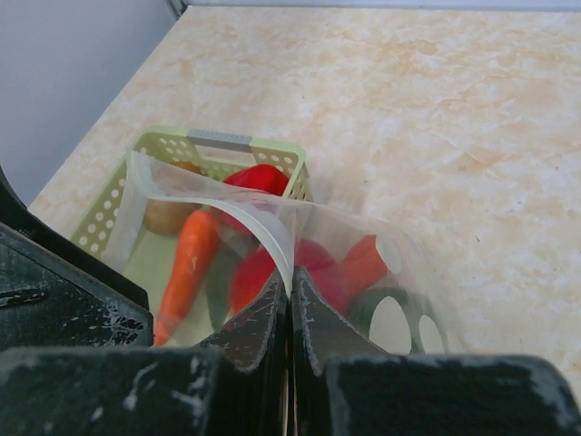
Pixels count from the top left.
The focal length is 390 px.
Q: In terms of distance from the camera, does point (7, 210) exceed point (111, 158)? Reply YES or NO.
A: NO
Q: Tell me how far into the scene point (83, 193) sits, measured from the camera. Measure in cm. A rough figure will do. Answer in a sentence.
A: I'd estimate 55 cm.
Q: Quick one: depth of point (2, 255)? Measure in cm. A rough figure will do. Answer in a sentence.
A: The camera is 12 cm from point (2, 255).
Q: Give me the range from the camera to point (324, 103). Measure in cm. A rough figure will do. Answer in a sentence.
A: It's about 51 cm away.
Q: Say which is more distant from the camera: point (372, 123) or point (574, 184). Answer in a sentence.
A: The farther one is point (372, 123).
